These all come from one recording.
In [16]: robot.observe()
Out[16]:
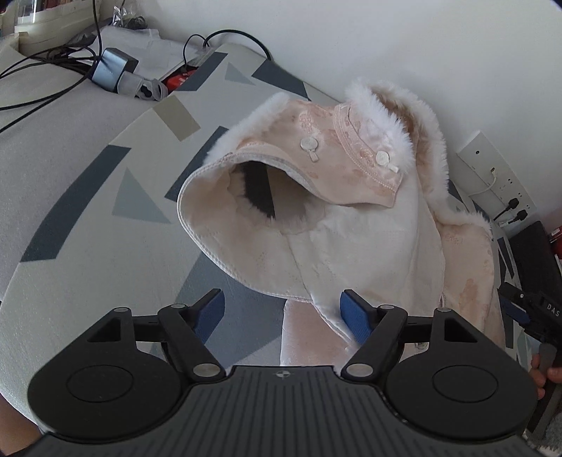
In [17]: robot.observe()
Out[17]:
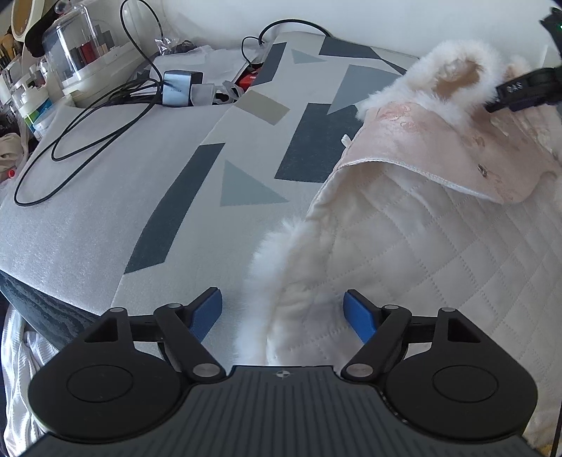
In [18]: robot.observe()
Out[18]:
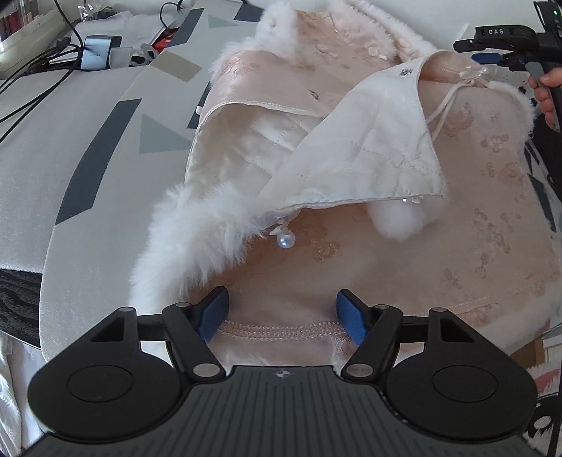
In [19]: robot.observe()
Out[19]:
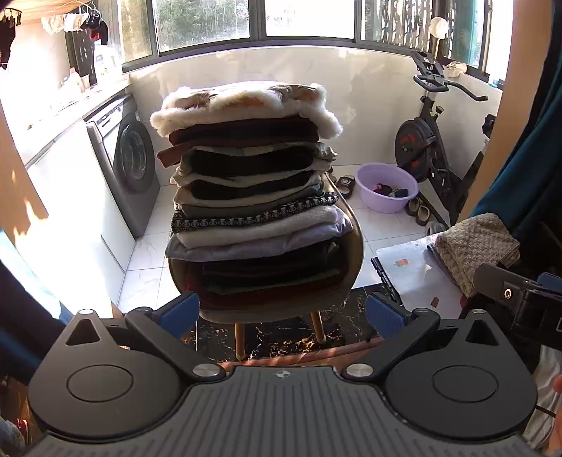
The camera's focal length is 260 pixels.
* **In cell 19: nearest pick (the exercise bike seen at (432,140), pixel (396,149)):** exercise bike seen at (432,140)
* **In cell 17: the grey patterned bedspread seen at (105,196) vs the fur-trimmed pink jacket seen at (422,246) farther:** grey patterned bedspread
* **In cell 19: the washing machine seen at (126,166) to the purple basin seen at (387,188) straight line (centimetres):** 176
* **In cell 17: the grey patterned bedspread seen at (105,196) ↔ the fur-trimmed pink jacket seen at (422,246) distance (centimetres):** 27
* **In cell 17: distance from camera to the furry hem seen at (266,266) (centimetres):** 17
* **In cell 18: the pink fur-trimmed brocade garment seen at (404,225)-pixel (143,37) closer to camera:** pink fur-trimmed brocade garment seen at (404,225)
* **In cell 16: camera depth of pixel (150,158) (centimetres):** 23
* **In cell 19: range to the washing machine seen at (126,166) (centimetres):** 132
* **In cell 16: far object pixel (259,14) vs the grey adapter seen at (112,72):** pixel (259,14)
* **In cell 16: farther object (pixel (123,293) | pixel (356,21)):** pixel (356,21)
